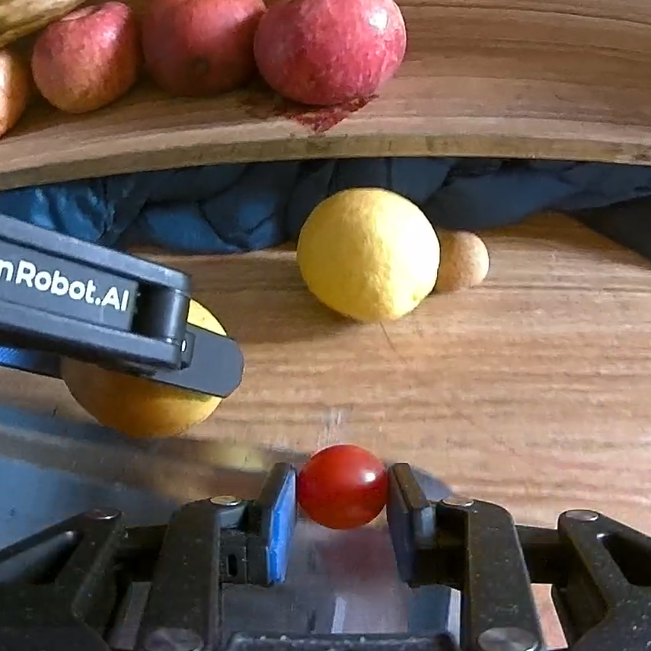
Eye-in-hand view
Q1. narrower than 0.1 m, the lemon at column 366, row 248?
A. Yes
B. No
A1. A

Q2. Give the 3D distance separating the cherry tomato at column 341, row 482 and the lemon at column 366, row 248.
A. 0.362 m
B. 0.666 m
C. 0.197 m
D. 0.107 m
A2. D

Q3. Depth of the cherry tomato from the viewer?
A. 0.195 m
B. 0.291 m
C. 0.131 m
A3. C

